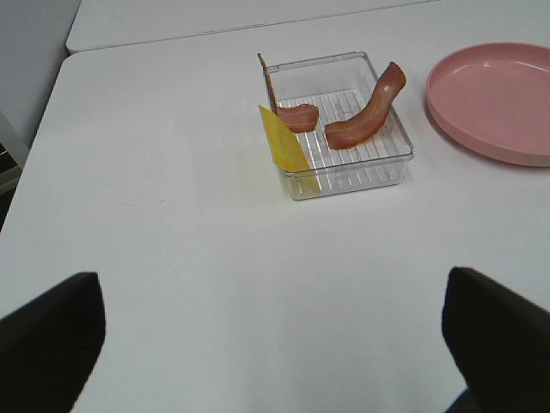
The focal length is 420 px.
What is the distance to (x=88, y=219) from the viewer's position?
464 mm

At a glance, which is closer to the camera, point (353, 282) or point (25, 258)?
point (353, 282)

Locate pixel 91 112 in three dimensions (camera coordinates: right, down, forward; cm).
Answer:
(-24.9, -10.3, 58.6)

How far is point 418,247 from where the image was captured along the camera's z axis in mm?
408

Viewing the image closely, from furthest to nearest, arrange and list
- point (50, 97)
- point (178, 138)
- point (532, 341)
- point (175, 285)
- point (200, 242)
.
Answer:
1. point (50, 97)
2. point (178, 138)
3. point (200, 242)
4. point (175, 285)
5. point (532, 341)

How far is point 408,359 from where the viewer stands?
34.2cm

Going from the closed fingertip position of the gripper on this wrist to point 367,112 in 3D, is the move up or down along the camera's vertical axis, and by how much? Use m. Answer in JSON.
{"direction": "up", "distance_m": 0.119}

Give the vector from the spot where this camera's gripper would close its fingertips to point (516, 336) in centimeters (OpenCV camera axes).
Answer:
(5.1, 0.0, -3.1)

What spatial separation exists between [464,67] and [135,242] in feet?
1.526

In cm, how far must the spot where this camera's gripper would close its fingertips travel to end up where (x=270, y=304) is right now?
27.2

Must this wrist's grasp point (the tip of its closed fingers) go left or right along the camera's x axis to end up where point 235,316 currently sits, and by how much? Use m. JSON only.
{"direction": "left", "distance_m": 0.033}

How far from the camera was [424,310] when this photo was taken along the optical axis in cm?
36.8

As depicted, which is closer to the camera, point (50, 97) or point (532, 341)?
point (532, 341)

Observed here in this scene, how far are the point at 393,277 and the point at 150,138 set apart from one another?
0.339 m

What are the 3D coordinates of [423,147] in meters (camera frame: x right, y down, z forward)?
(0.173, -0.046, 0.491)

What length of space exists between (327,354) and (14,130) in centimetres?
46.6

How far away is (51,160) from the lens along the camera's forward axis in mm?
530

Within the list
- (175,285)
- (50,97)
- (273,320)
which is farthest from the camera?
(50,97)

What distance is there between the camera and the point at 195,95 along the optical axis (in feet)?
1.937

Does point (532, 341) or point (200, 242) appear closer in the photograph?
point (532, 341)

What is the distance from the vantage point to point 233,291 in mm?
394

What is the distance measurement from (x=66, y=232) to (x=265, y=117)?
0.245 meters

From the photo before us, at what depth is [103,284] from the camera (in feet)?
1.346

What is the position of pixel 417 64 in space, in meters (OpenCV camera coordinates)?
(0.200, -0.170, 0.592)

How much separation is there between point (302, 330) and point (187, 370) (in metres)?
0.100

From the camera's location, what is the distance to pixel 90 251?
436 mm

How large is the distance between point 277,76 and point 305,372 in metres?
0.355
